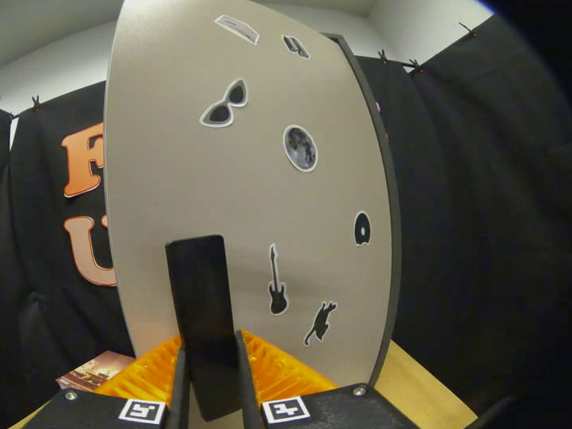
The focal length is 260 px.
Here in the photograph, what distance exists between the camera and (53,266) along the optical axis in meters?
0.68

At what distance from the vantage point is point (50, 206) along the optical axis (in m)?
0.69

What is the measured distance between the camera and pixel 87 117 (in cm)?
75.8

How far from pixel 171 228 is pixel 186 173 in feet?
0.13

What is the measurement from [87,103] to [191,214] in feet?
3.62

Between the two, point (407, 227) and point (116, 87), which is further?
point (407, 227)

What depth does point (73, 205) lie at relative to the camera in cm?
71.5

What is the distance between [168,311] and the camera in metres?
0.13

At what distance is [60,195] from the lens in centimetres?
70.7

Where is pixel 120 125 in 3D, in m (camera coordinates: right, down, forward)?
(-0.091, -0.061, 0.120)

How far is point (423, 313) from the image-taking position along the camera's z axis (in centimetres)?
94.5

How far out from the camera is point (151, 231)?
0.13 meters

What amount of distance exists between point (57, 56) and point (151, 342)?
2208mm

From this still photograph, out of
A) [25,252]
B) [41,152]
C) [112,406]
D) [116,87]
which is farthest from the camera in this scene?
[41,152]

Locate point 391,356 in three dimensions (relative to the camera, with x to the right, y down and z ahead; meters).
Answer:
(0.390, 0.515, 0.697)

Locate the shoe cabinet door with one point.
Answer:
(250, 190)

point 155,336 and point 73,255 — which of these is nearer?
point 155,336

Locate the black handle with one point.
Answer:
[202, 318]

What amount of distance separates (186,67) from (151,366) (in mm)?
220
